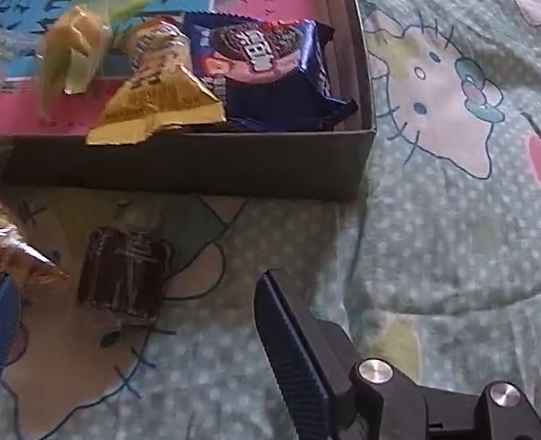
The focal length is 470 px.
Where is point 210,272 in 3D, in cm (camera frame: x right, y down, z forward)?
(-2.0, 1.9, 16.4)

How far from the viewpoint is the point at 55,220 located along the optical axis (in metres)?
0.171

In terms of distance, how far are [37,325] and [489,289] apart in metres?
0.162

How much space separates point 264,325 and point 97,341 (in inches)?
2.65

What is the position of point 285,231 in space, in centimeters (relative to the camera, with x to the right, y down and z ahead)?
(0.6, 0.4, 17.2)

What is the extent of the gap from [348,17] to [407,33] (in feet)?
0.159

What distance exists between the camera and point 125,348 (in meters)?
0.150

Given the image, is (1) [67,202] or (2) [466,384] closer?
(2) [466,384]

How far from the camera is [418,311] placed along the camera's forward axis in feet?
0.505

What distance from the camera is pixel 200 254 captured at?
16.7 cm

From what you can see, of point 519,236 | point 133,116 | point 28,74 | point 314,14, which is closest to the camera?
point 133,116

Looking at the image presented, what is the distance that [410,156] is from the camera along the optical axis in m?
0.184

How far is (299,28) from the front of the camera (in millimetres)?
183

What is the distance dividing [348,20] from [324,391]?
166 mm

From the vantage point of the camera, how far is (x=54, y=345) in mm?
149

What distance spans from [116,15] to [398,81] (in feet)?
0.435

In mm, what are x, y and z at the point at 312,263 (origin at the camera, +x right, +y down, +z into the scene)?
(15, 15, 164)

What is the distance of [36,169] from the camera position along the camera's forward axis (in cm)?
16.7

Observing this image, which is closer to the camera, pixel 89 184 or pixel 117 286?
pixel 117 286

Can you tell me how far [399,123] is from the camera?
19.3 centimetres

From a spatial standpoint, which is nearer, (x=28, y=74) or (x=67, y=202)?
(x=67, y=202)

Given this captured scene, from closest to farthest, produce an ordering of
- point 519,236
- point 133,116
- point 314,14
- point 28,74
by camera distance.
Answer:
1. point 133,116
2. point 519,236
3. point 28,74
4. point 314,14

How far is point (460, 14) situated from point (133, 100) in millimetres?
205
